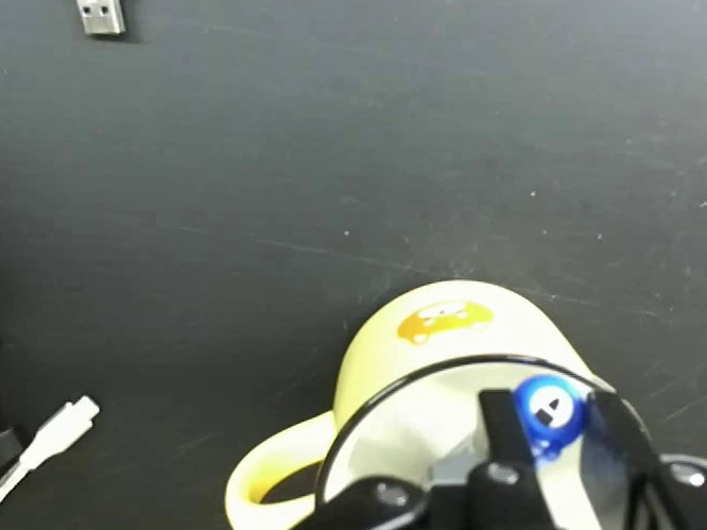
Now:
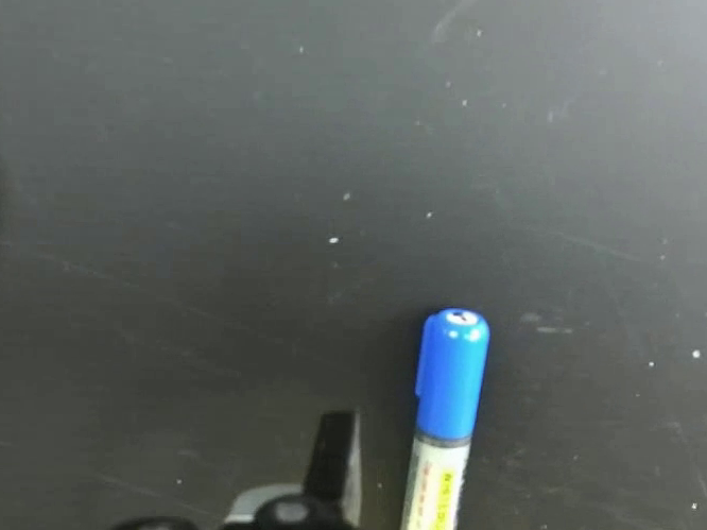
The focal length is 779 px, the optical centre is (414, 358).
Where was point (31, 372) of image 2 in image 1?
[196, 146]
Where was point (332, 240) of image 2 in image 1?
out of view
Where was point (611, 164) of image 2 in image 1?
out of view
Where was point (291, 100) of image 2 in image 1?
out of view
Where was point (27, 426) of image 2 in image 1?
[202, 204]
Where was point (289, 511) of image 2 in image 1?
on the gripper
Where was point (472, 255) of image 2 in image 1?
out of view
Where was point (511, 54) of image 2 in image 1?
out of view
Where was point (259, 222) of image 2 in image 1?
out of view
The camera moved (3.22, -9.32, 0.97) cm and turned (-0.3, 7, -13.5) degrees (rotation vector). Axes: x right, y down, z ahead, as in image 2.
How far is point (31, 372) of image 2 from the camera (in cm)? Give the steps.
Match in image 1: (196, 146)
Lens distortion: small
Corrected for the turn = (196, 146) rotated by (0.3, -7, 13.5) degrees = (149, 75)
Parallax in y = 75 − 372 = -297 px
Pixels from centre = 75 − 358 = -283 px
Depth = (focal length × move down − pixels from centre × move ahead) ÷ parallax = (779 × (-9.32) − (-283) × 0.97) ÷ (-297) = (-7260.28 − (-274.51)) ÷ (-297) = -6985.77 ÷ (-297) = 23.5 cm
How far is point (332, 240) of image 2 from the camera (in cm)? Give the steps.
Match in image 1: out of view, so can't triangulate
Estimated depth ≈ 22.6 cm
